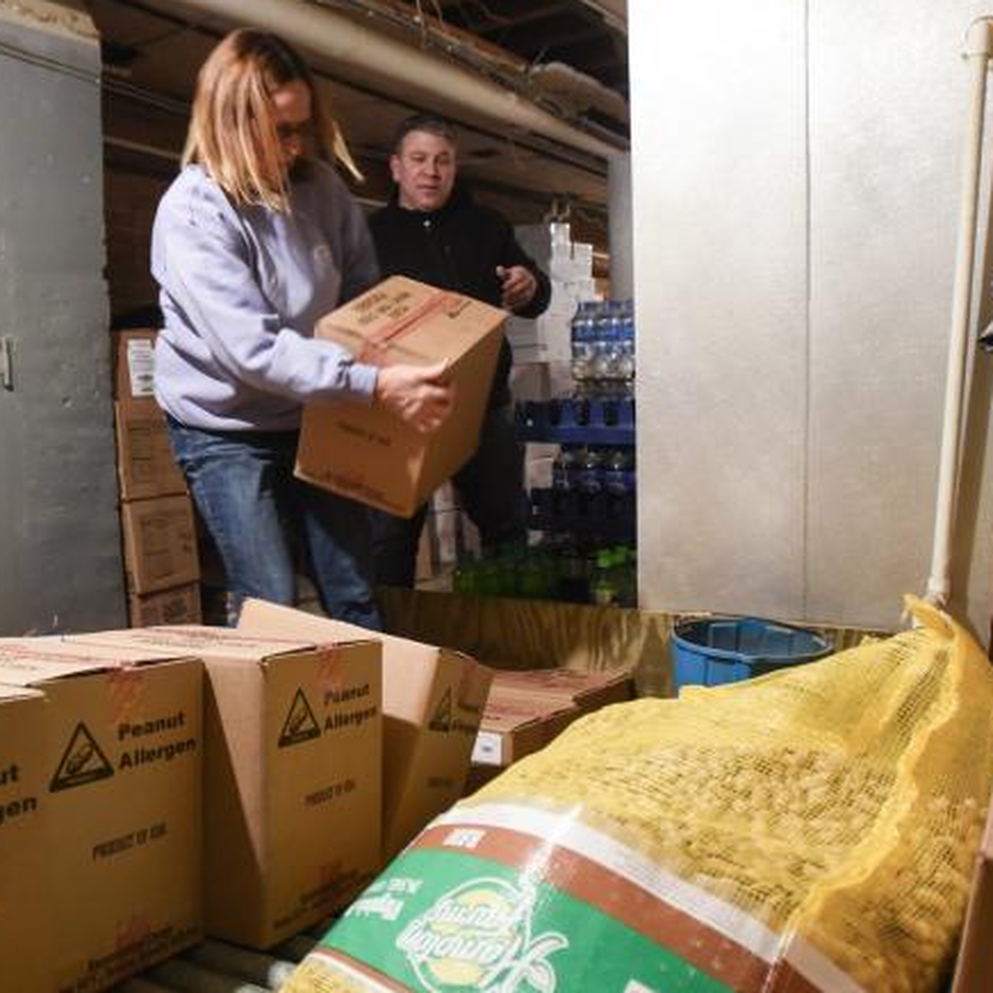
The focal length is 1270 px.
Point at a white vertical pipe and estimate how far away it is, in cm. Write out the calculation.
Position in the image: (962, 299)
Endpoints: (934, 604), (985, 17)
Size in pixels = sqrt((985 - 934)^2 + (604 - 17)^2) = 589 px
True size ≈ 121.3 cm
Distance = focal length * true size / size in pixels = 1270 * 121.3 / 589 = 261.5 cm
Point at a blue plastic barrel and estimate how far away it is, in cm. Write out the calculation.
Position in the image: (739, 650)
Endpoints: (673, 657), (830, 641)
Size in pixels = sqrt((830 - 673)^2 + (657 - 641)^2) = 158 px
True size ≈ 36.3 cm
Distance = focal length * true size / size in pixels = 1270 * 36.3 / 158 = 291.8 cm
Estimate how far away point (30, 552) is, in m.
4.10
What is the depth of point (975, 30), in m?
2.53
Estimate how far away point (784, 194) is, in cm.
285.4
